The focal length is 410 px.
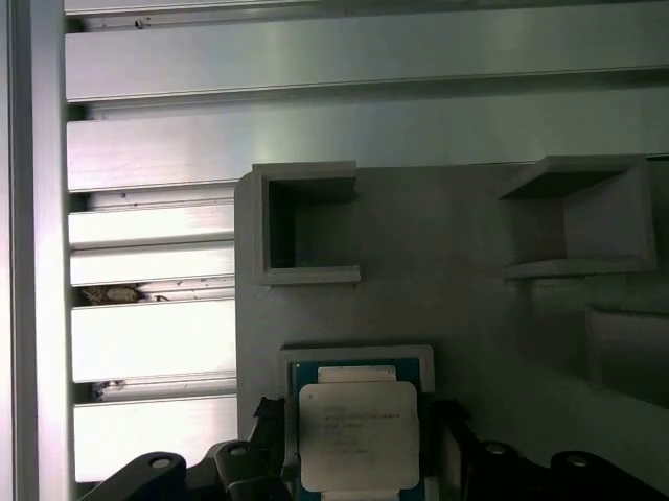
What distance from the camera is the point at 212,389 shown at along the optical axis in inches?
6.67

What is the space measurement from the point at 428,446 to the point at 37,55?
8.90 inches

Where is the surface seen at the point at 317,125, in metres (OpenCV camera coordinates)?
(-0.007, -0.056, 0.176)

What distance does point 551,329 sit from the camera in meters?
0.166

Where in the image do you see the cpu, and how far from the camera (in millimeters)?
[359,433], 141 millimeters

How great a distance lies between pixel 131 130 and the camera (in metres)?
0.176

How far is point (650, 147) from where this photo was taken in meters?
0.177

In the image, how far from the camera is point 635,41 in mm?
181

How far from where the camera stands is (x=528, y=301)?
166 mm

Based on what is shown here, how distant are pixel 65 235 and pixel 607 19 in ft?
0.835

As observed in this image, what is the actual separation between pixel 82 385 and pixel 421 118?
0.182 meters

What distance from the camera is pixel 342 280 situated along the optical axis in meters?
0.128

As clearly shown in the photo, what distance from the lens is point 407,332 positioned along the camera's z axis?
16.5 centimetres

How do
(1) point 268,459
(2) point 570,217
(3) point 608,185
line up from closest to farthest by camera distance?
(1) point 268,459, (3) point 608,185, (2) point 570,217

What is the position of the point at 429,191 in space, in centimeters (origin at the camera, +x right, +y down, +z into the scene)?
(3.9, -2.6, 16.9)

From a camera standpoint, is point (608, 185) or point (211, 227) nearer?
point (608, 185)

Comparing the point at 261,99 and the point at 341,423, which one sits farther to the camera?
the point at 261,99

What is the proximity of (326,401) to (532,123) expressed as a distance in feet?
0.471
